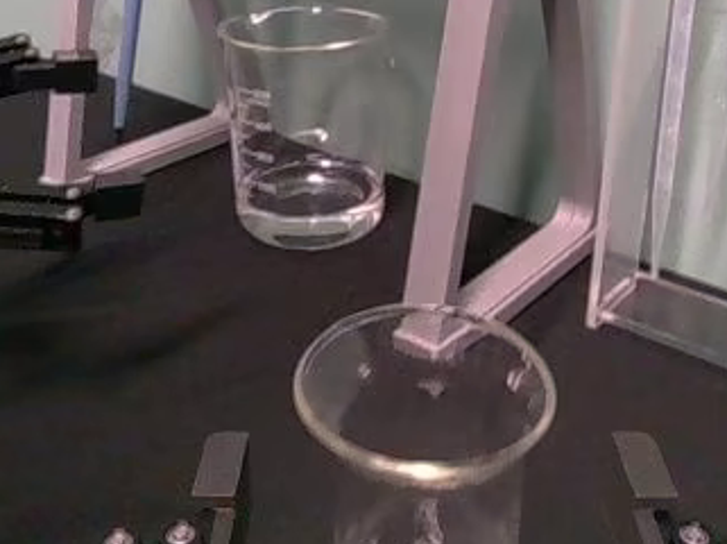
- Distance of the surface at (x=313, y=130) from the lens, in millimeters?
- 464 mm
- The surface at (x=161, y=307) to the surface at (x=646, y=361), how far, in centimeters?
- 23.2 cm
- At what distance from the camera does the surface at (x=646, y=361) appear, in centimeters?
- 40.1 cm
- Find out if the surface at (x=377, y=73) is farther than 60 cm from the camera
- nope
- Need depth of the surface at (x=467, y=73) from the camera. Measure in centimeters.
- 35.1 cm
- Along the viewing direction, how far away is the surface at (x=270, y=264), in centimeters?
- 48.3 cm
